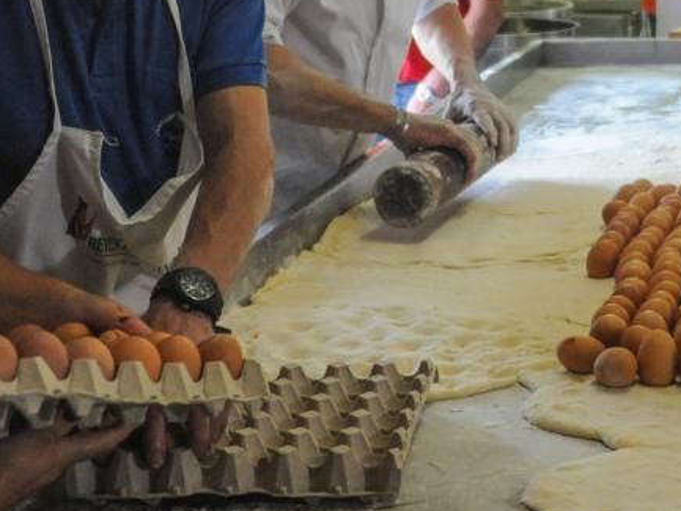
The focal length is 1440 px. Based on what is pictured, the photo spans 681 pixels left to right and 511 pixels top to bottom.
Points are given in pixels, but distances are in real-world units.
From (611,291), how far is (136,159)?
0.68m

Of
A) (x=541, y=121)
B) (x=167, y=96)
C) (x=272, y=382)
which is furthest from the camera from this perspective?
(x=541, y=121)

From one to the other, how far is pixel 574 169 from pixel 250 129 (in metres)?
1.15

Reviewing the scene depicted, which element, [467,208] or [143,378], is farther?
[467,208]

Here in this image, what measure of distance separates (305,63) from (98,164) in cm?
105

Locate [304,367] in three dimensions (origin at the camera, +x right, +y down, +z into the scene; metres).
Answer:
(-0.04, 0.13, 1.67)

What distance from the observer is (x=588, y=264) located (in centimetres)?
209

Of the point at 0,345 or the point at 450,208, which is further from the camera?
the point at 450,208

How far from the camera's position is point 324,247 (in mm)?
2250

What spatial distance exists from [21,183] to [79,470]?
64 cm

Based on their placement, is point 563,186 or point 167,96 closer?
point 167,96

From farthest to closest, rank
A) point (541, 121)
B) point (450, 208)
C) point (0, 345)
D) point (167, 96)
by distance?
point (541, 121) > point (450, 208) > point (167, 96) > point (0, 345)

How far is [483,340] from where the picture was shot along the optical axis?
1.80 meters

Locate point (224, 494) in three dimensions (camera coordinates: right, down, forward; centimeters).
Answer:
(-10, 21, 127)

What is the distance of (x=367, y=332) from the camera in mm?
1831

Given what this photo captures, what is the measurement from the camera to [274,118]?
2727mm

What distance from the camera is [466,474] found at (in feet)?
4.50

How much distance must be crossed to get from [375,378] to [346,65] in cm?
145

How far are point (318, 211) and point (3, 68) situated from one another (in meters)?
0.73

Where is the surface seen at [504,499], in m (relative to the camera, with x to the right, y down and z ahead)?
(0.15, 0.22, 1.31)

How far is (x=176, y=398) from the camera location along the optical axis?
1119 millimetres

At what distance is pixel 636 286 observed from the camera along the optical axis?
1.82m

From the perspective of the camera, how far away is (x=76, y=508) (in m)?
1.26
